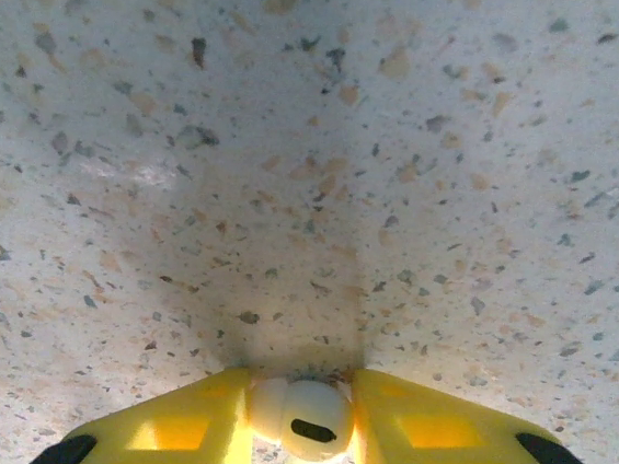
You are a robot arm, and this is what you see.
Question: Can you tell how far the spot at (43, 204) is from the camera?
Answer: 2.7 inches

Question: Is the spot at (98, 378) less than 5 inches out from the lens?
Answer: yep

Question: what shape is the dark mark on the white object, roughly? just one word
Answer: oval

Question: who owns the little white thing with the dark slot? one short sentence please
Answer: i can't tell who owns it from a photo.

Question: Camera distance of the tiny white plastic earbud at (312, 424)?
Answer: 3.2 inches

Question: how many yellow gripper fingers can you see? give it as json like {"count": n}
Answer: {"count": 2}

